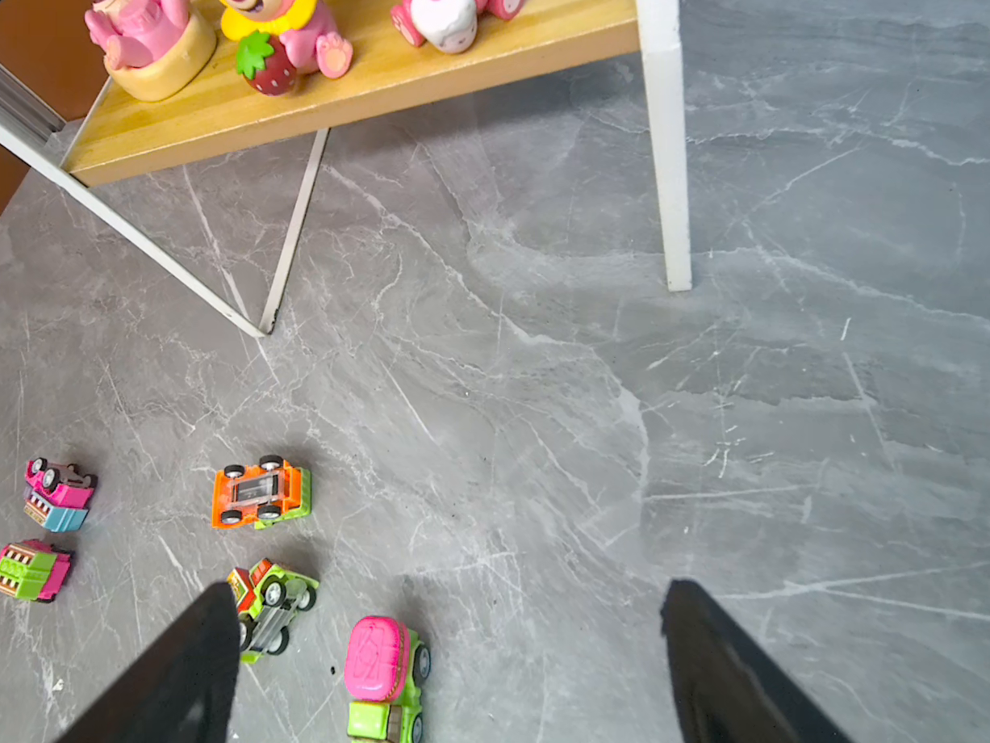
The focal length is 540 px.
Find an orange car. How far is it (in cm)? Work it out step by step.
Position in the image: (261, 497)
Edges: (215, 491), (309, 491)
Size in pixels = 309 - 215 = 94 px
Physical size ≈ 5.3 cm
Depth = focal length * physical size / size in pixels = 540 * 5.3 / 94 = 30.4 cm
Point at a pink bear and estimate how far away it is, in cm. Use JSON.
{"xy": [138, 18], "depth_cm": 25.1}
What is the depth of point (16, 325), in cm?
53.1
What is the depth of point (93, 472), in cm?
39.9
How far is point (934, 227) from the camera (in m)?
0.265
